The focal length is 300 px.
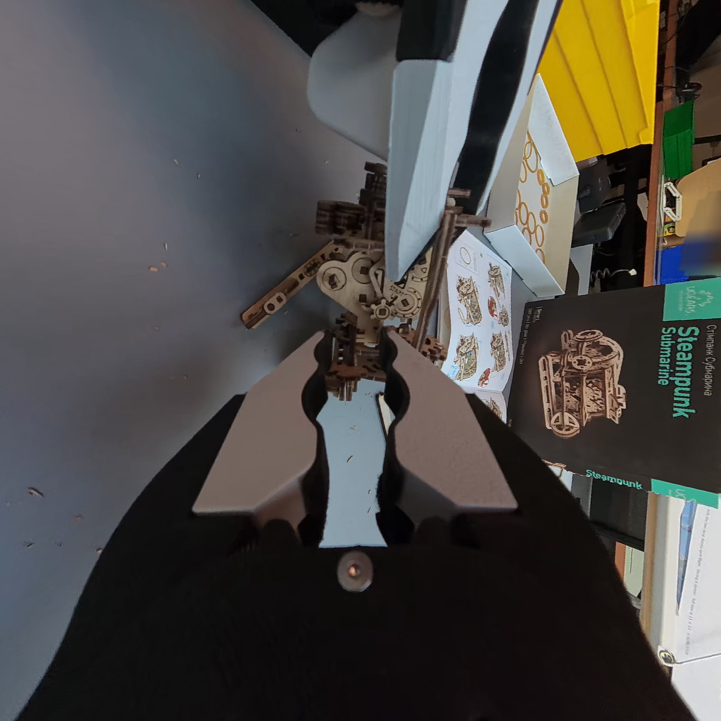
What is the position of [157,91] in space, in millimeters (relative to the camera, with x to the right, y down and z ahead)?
(-89, -118, 133)

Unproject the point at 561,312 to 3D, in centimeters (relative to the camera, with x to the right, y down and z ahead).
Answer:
(24.1, -5.8, 36.3)

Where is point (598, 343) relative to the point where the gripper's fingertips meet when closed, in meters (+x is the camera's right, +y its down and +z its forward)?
(0.256, -0.005, 0.170)

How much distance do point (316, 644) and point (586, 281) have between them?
29.00 inches

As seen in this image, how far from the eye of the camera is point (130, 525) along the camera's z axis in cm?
6.1

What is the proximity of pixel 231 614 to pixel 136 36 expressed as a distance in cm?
20.7

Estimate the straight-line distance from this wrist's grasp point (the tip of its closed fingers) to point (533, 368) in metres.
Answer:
0.30

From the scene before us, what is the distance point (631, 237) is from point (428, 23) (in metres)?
2.08

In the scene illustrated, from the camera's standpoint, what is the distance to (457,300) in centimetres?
27.1

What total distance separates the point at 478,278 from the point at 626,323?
0.528 feet

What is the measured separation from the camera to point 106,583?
52mm

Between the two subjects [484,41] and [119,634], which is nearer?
[119,634]

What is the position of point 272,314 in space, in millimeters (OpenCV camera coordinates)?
(-45, -24, 155)

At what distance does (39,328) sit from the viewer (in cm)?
11.1

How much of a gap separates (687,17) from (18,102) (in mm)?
2813

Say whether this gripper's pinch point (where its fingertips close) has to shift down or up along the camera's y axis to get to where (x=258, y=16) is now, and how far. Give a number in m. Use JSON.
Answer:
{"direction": "up", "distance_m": 0.170}

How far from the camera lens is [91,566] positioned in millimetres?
122

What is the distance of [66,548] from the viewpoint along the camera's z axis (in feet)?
0.38

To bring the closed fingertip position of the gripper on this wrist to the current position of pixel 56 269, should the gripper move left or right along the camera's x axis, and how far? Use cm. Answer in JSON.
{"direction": "left", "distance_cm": 11.3}

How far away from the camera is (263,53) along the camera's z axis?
0.536ft

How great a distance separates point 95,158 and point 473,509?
0.18 m

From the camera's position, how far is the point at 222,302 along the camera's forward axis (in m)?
0.15

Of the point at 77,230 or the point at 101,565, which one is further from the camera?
the point at 77,230

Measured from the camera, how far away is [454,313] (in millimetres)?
266

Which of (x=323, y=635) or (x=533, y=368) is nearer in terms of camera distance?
(x=323, y=635)

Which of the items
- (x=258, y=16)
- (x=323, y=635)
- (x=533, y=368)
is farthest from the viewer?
(x=533, y=368)

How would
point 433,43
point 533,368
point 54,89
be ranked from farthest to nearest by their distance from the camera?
point 533,368
point 54,89
point 433,43
